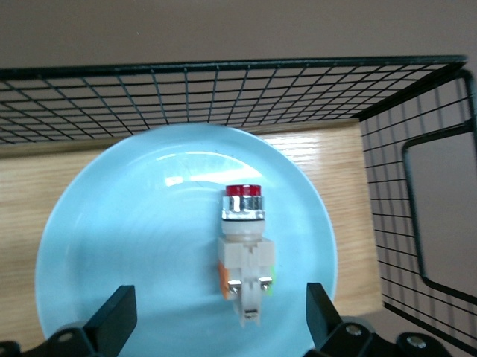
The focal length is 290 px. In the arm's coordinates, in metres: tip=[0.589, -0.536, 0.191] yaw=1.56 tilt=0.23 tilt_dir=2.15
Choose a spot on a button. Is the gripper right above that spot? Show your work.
Button: at (244, 252)
Spot straight below the gripper: (214, 268)
Offset right in the picture ≈ 0.017 m
Offset up in the picture ≈ 0.016 m
Picture right, in the arm's axes = (cos(yaw), sin(yaw)) = (cos(1.56), sin(1.56)) = (0.011, 1.000)
Picture up, in the arm's axes = (-sin(yaw), cos(yaw)) = (-1.000, 0.011)
Move = offset right × picture right + offset up × picture up = 0.017 × (0.011, 1.000) + 0.016 × (-1.000, 0.011) = (-0.016, 0.017) m
New position = tip + move = (0.589, -0.536) + (-0.016, 0.017) = (0.573, -0.519) m
Distance to move = √((-0.016)² + 0.017²) = 0.023 m
Lined up (within 0.02 m)? 0.023 ≥ 0.02, so no
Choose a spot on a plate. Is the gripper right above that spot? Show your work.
Plate: at (134, 237)
Spot straight below the gripper: (214, 268)
Offset right in the picture ≈ -0.057 m
Offset up in the picture ≈ 0.024 m
Picture right, in the arm's axes = (cos(yaw), sin(yaw)) = (cos(1.56), sin(1.56)) = (0.011, 1.000)
Picture up, in the arm's axes = (-sin(yaw), cos(yaw)) = (-1.000, 0.011)
Move = offset right × picture right + offset up × picture up = -0.057 × (0.011, 1.000) + 0.024 × (-1.000, 0.011) = (-0.025, -0.057) m
New position = tip + move = (0.589, -0.536) + (-0.025, -0.057) = (0.564, -0.593) m
Distance to move = √((-0.025)² + (-0.057)²) = 0.062 m
Lined up (within 0.02 m)? 0.062 ≥ 0.02, so no
